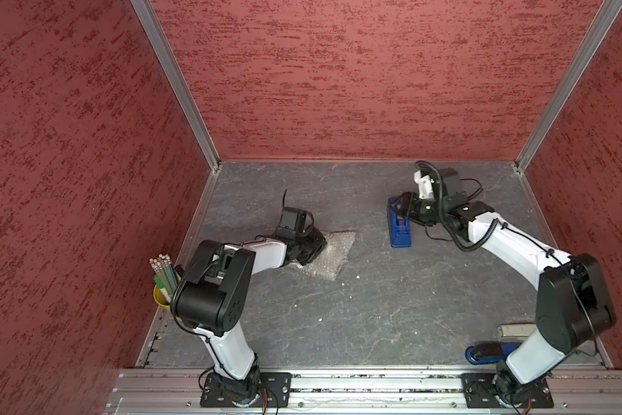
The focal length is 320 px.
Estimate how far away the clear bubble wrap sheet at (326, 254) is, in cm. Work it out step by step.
True span ≈ 15.4 cm
Edges: (317, 278), (336, 230)
Apparent span = √((336 - 317)² + (278 - 230)²) = 52 px
Distance = focal length · true span / apparent span = 320 · 15.4 / 52 = 94.8 cm
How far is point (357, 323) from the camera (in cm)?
85.7
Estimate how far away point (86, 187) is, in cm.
67.6
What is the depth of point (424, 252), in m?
0.985
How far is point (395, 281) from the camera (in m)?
0.932
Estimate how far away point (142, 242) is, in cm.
85.6
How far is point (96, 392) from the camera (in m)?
0.705
